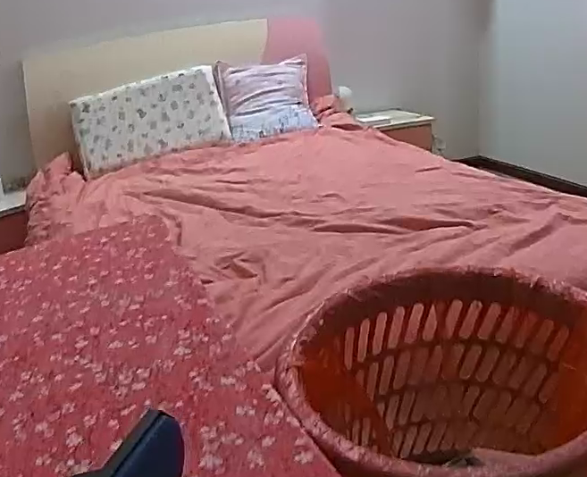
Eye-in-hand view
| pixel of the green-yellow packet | Green-yellow packet not visible |
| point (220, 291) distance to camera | 1.0 metres |
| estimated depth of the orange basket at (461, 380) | 0.5 metres |
